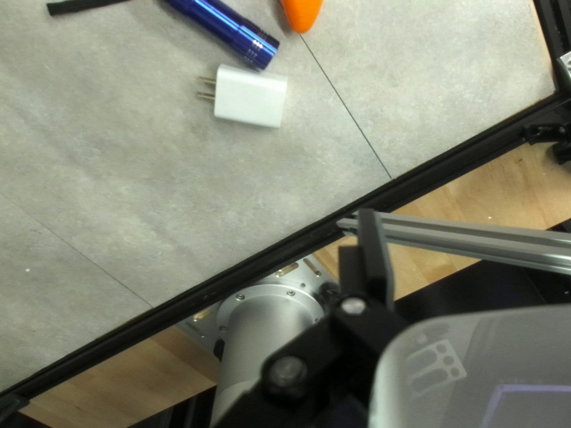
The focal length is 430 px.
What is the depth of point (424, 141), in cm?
38.5
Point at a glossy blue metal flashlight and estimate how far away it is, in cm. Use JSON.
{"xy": [255, 45], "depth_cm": 30.9}
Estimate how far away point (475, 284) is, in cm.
56.1
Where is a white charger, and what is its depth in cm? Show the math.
Location: (248, 97)
Endpoints: (236, 120), (245, 70)
Apparent size = sqrt((245 - 236)^2 + (120 - 70)^2) = 51 px
True size: about 3.9 cm
Depth = focal length * true size / apparent size = 430 * 3.9 / 51 = 32.9 cm
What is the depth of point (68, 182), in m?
0.38
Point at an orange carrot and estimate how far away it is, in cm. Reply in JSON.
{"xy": [300, 21], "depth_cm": 30.1}
